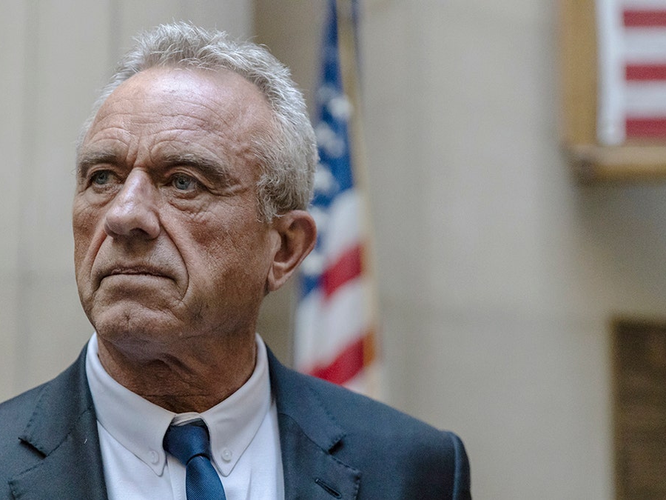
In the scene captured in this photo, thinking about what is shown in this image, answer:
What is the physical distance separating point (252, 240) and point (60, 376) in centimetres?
56

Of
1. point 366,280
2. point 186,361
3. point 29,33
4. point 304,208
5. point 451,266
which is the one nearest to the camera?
point 186,361

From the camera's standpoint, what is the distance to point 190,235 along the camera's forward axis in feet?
6.81

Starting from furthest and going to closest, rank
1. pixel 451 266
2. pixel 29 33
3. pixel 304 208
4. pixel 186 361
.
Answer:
1. pixel 451 266
2. pixel 29 33
3. pixel 304 208
4. pixel 186 361

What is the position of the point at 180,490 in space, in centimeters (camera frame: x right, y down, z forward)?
(-34, 53, 201)

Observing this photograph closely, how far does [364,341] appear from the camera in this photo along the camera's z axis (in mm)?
4290

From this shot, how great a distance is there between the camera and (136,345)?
2.00 m

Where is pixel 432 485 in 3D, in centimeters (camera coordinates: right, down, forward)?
(26, 61, 235)

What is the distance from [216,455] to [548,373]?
355cm

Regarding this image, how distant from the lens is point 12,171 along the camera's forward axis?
122 inches

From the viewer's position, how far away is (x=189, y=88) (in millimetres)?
2173

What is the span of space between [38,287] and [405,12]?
2.92m

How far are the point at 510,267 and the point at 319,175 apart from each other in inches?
59.2

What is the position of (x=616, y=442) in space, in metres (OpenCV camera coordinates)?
(1.65, 1.12, 5.31)

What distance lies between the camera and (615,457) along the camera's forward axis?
5302 millimetres

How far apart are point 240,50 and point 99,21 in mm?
1303

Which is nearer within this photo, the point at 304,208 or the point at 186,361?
the point at 186,361

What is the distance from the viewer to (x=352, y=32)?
14.5 feet

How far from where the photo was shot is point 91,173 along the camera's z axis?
214 centimetres

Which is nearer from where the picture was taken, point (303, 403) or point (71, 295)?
point (303, 403)

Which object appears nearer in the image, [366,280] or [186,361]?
[186,361]

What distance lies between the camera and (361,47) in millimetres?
4981

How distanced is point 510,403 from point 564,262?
0.90 m
